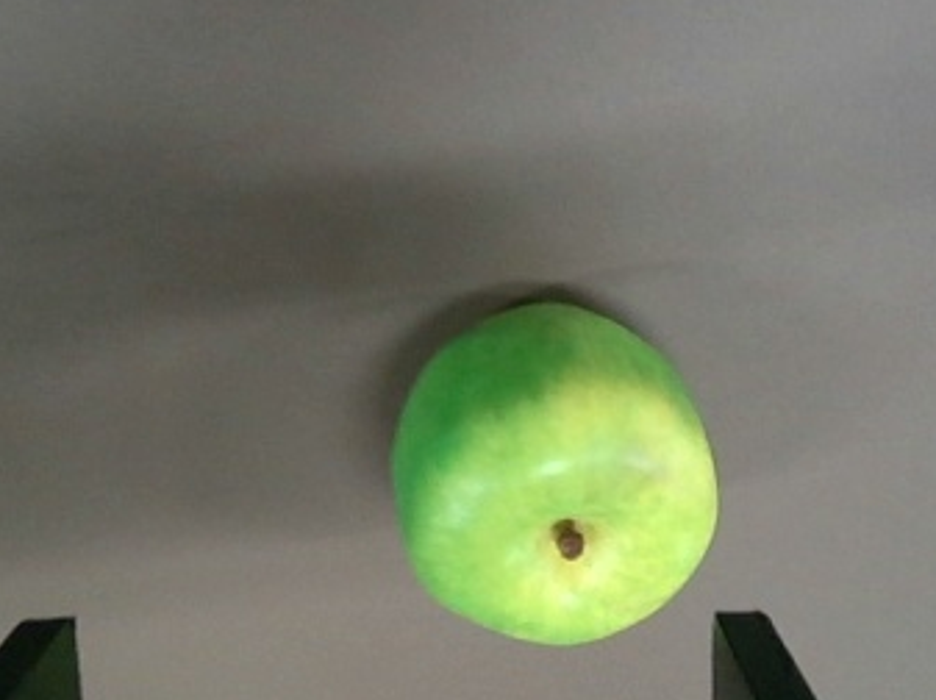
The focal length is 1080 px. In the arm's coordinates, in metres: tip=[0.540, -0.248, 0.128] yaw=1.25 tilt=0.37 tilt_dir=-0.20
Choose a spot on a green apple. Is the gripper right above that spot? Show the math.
Green apple: at (551, 470)
Where the gripper would land: (395, 230)
Offset right in the image ≈ 0.033 m
Offset up in the image ≈ -0.031 m
Image right, in the arm's axes = (cos(yaw), sin(yaw)) = (cos(1.25), sin(1.25)) = (0.315, 0.949)
Image up, in the arm's axes = (-sin(yaw), cos(yaw)) = (-0.949, 0.315)
Move = offset right · image right + offset up · image up = 0.033 · (0.315, 0.949) + (-0.031) · (-0.949, 0.315) = (0.040, 0.022) m
New position = tip + move = (0.540, -0.248) + (0.040, 0.022) = (0.580, -0.226) m
Length of the move = √(0.040² + 0.022²) = 0.046 m
Lined up (within 0.02 m)? 0.046 ≥ 0.02, so no
